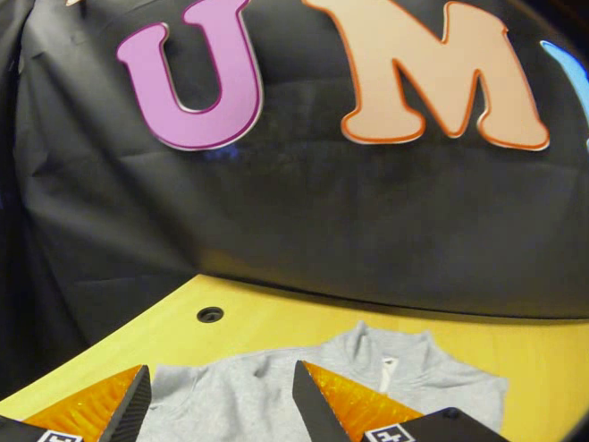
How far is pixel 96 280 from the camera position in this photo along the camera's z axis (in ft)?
1.933

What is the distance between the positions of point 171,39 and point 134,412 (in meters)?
0.584

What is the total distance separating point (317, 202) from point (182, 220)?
26.4 centimetres

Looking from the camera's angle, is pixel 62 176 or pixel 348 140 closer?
pixel 348 140

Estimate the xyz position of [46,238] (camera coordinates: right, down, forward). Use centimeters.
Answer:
(-66.2, 3.6, 56.0)

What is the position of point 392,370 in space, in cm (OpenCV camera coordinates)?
(14.5, 21.5, 32.0)

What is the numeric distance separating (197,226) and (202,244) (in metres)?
0.046

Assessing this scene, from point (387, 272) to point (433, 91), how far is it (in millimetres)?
339

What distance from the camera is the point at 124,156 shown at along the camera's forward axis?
49.3 centimetres

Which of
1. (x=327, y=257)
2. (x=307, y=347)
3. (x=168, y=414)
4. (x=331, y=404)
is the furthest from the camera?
(x=327, y=257)

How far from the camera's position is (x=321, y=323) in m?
0.456

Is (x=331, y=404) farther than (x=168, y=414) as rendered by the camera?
No

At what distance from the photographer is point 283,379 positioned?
0.333 meters

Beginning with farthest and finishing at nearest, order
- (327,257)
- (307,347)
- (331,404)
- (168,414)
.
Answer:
(327,257) > (307,347) > (168,414) > (331,404)

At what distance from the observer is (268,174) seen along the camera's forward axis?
450 mm

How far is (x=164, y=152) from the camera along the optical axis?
48.2 centimetres

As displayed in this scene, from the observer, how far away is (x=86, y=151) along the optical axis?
49.8cm

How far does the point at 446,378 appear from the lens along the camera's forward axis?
0.281 metres

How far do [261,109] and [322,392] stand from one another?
1.392 feet

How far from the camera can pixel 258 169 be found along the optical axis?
45.2 cm

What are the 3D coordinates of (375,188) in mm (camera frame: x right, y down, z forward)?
(129, -58, 435)

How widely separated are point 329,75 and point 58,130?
0.608 m

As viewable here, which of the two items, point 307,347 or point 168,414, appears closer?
point 168,414
